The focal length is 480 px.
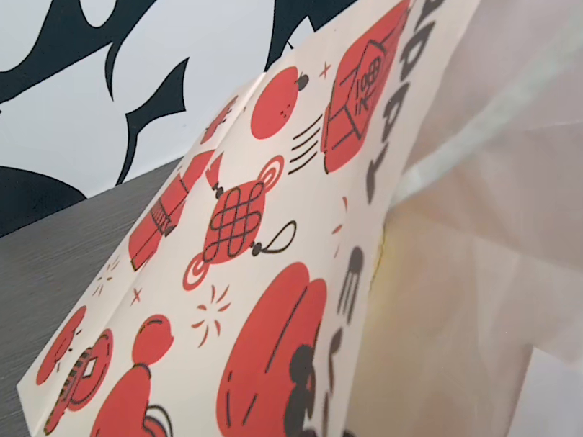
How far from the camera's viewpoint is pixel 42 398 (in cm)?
21.0

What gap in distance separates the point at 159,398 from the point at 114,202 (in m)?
0.42

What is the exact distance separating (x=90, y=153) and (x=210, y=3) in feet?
0.72

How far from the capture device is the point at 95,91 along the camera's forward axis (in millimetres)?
517

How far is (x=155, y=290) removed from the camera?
0.625 feet

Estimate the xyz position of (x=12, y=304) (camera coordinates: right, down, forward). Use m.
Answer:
(-0.276, 0.079, 0.504)

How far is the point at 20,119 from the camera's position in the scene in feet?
1.73

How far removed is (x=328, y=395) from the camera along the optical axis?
0.281 ft

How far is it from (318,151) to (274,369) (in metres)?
0.06

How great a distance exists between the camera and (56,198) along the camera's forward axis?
1.981 feet

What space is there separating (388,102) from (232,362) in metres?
0.08

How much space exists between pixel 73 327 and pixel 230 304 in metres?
0.11

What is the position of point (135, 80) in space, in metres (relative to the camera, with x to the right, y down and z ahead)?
(-0.164, -0.138, 0.514)

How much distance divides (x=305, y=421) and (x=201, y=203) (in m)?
0.12

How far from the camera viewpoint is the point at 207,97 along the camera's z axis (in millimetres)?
537

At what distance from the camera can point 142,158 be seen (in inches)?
22.77

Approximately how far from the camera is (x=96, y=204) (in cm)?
55.4

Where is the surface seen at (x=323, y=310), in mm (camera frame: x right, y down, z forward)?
(7, 18, 105)
